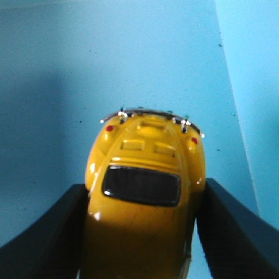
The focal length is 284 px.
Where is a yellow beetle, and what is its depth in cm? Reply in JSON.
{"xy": [141, 192], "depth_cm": 9.0}
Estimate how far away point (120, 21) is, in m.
0.23
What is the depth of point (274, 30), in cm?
15.0
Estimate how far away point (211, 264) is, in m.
0.10
